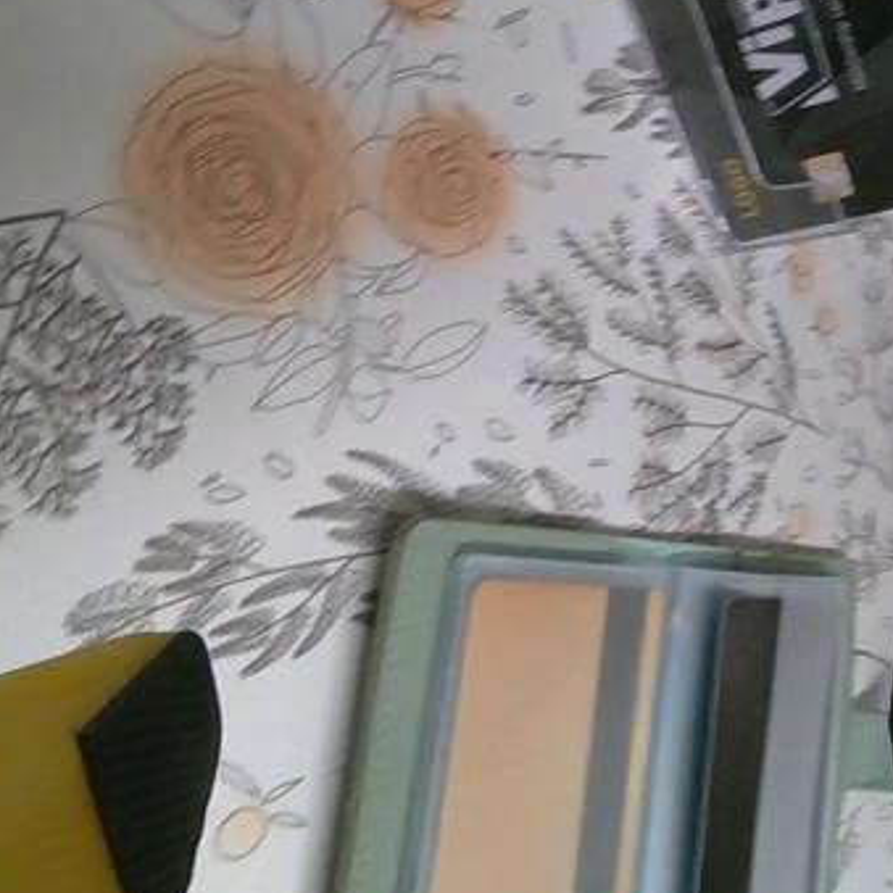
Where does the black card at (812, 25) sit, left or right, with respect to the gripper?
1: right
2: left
1
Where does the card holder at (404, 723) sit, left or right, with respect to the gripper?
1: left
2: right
1
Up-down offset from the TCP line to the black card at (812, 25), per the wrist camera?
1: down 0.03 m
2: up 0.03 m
2
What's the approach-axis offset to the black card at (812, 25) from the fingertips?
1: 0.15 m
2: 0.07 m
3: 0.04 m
1
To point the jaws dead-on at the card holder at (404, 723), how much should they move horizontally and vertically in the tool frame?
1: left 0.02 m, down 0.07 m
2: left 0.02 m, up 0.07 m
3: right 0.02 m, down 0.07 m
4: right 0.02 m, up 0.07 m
1
